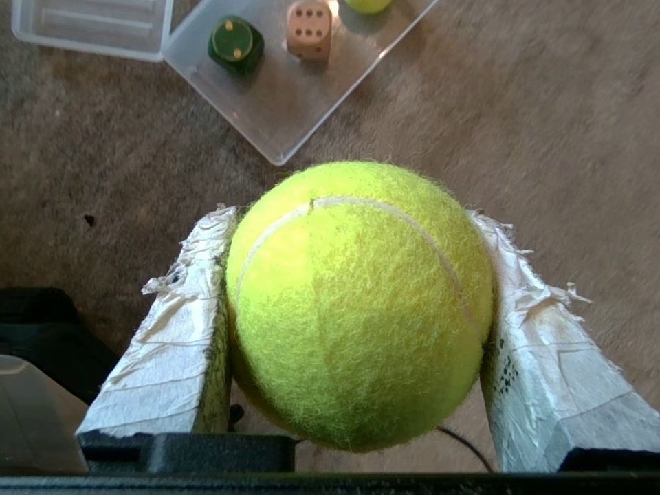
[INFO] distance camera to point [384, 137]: 551 mm
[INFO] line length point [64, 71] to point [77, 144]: 87 mm
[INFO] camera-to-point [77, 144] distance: 536 mm
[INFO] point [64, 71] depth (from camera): 526 mm
